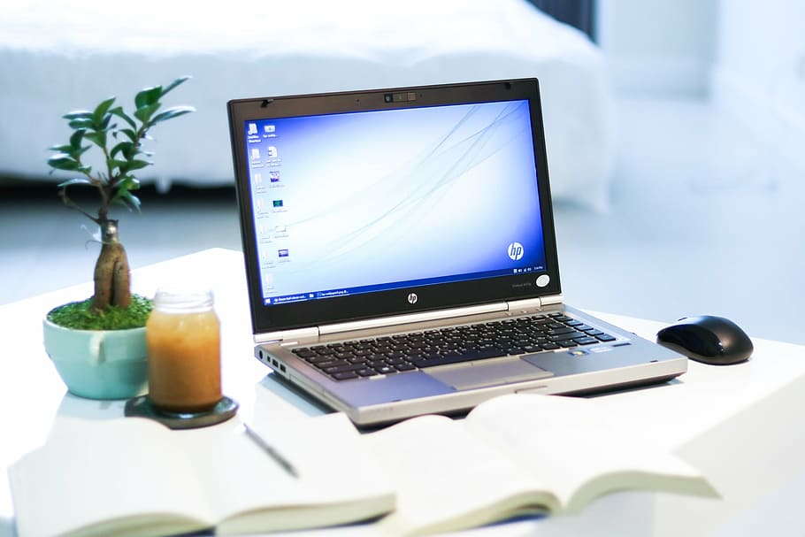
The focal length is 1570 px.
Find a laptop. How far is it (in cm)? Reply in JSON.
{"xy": [416, 252], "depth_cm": 158.0}
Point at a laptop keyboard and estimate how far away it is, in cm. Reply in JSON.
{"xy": [448, 345], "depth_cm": 149.6}
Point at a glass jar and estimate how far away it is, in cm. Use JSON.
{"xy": [184, 352], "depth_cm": 133.1}
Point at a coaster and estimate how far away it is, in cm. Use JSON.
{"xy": [182, 418], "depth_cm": 134.0}
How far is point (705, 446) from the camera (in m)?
1.366
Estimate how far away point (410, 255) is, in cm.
157.7
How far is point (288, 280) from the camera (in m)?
1.520
